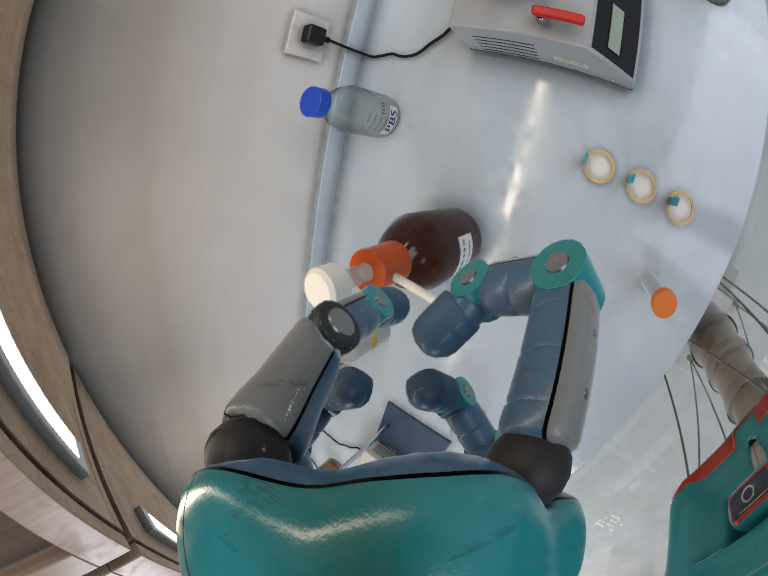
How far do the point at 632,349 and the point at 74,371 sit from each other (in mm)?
897

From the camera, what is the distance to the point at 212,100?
343 millimetres

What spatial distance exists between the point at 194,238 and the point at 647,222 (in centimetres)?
69.9

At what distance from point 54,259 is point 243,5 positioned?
17.84 inches

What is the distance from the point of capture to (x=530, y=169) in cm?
40.1

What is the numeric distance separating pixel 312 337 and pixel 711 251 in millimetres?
528

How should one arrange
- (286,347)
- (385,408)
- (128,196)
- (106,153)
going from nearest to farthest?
(286,347)
(106,153)
(128,196)
(385,408)

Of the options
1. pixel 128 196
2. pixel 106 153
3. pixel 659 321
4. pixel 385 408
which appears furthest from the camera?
pixel 385 408

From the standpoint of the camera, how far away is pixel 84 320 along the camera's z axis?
30.3 cm

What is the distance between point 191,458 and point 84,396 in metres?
0.417

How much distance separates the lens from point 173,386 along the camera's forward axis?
499 mm

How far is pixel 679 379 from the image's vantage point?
90.4 cm

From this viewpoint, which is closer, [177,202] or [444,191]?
[177,202]

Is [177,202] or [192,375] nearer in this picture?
[177,202]

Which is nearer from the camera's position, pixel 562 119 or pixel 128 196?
pixel 128 196

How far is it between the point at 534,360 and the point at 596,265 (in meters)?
0.444

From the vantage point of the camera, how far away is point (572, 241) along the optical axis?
2.34 inches

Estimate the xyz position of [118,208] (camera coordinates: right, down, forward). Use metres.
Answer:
(-0.370, -0.111, 0.301)

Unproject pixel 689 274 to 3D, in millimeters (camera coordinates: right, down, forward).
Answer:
(448, -20, 286)

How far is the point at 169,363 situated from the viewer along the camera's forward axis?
18.70 inches

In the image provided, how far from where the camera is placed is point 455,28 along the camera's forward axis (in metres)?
0.305

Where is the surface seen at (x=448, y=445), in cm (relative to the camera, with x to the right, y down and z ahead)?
(15.4, 37.7, 65.2)

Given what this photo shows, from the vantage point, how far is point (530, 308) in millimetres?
67
